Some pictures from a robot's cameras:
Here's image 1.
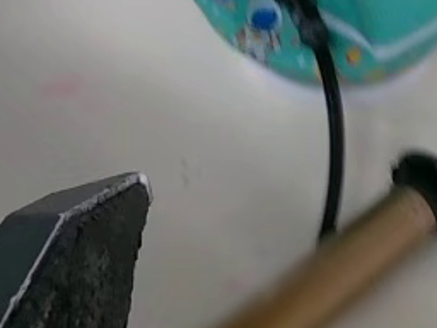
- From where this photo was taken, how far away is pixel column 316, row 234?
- Approximately 309mm.
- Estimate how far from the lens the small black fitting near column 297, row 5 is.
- Roughly 318mm from the viewpoint.
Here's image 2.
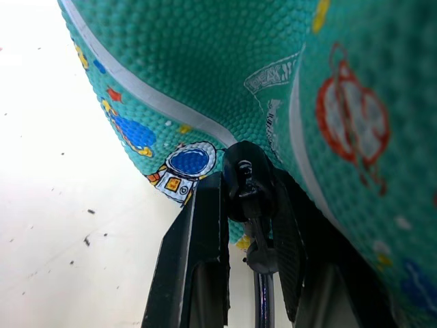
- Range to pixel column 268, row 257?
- Roughly 88mm from the viewpoint.
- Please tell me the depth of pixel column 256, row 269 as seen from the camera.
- That's 92mm.
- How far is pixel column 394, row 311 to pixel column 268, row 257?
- Just about 37mm.
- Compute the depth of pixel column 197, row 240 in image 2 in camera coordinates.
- It's 64mm away.
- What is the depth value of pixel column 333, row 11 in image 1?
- I'd say 322mm.
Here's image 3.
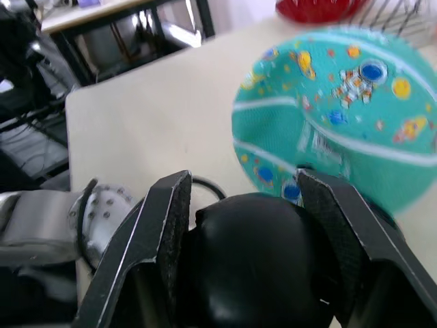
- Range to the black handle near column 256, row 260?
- 64mm.
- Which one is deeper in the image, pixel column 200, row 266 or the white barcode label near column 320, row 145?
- The white barcode label near column 320, row 145 is deeper.
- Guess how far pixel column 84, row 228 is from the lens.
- Somewhere near 241mm.
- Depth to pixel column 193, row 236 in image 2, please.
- It's about 65mm away.
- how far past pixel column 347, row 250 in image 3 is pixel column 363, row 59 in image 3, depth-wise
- That's about 118mm.
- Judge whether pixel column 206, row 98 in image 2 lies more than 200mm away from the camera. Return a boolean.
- False
